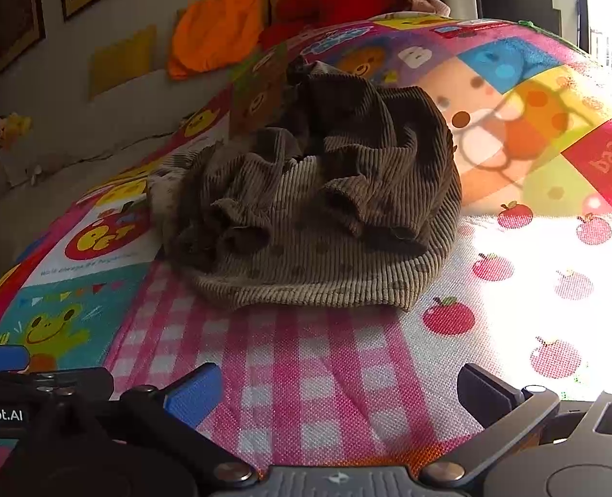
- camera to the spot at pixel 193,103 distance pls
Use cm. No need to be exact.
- 116 cm
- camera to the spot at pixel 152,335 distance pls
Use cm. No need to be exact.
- 22 cm
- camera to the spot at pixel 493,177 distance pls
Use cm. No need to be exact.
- 28 cm
